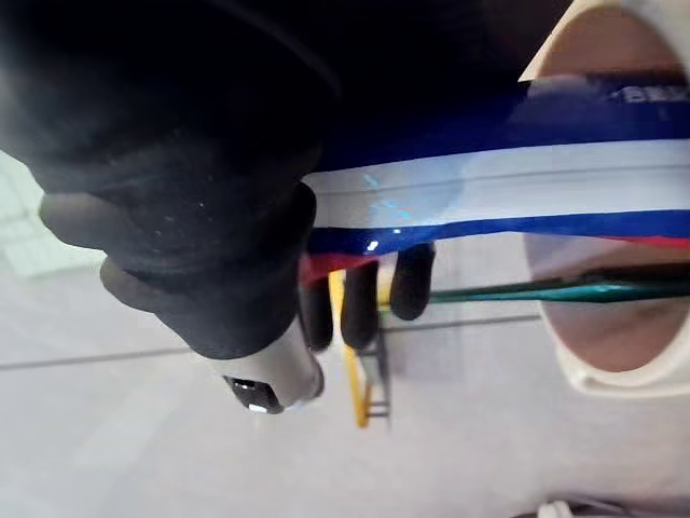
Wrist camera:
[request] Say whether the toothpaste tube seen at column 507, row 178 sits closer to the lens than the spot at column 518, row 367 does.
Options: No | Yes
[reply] Yes
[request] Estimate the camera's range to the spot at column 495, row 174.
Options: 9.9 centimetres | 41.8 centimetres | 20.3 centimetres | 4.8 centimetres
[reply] 9.9 centimetres
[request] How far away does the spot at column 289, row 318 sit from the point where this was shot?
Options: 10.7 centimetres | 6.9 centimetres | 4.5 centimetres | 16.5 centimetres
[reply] 10.7 centimetres
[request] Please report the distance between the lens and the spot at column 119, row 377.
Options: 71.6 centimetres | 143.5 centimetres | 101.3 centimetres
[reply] 71.6 centimetres
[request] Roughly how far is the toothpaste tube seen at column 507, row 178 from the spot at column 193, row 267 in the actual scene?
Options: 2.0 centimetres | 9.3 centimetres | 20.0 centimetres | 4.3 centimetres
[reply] 9.3 centimetres
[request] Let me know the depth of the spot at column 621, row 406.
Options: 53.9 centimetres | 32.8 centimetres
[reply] 53.9 centimetres
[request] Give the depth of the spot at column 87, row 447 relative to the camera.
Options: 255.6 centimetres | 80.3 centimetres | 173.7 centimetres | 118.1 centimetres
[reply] 80.3 centimetres
